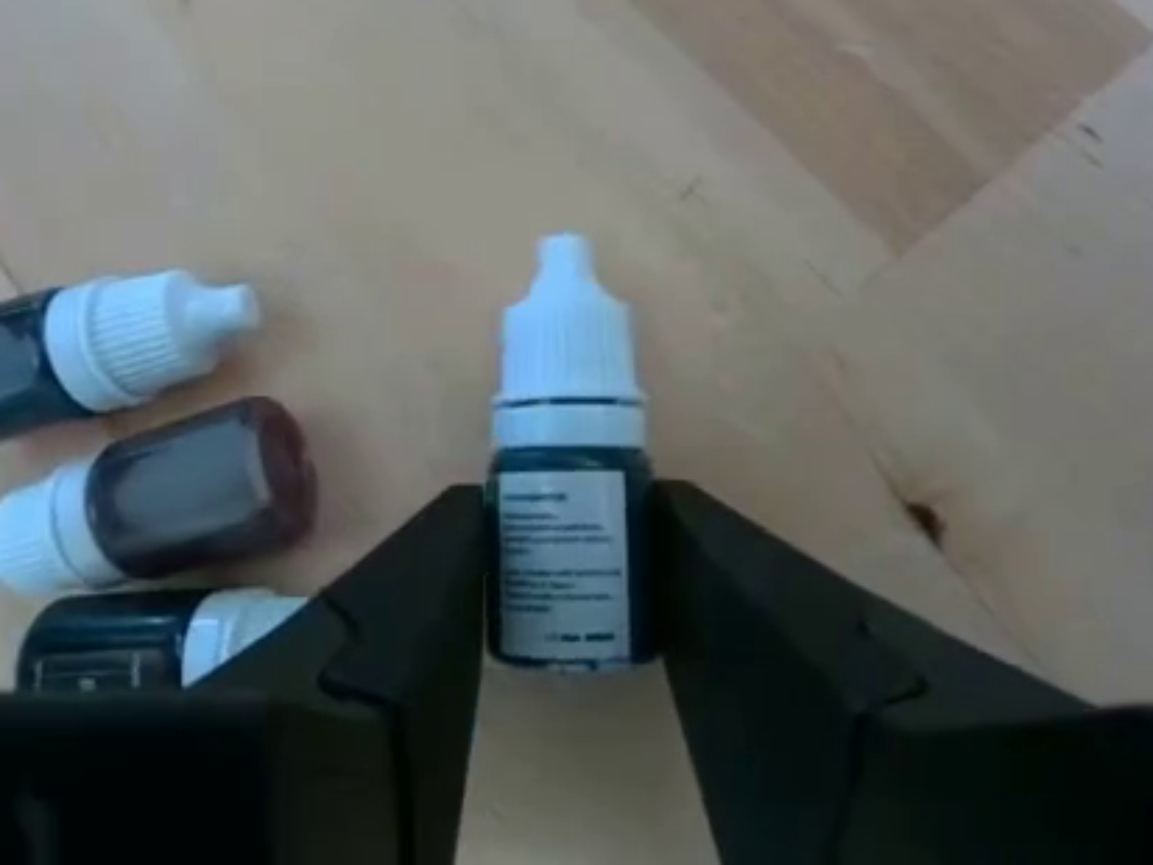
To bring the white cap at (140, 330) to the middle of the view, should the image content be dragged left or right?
right
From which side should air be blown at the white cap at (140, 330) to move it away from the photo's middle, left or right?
right
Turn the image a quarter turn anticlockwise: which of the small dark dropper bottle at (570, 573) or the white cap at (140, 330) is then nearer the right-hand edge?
the small dark dropper bottle
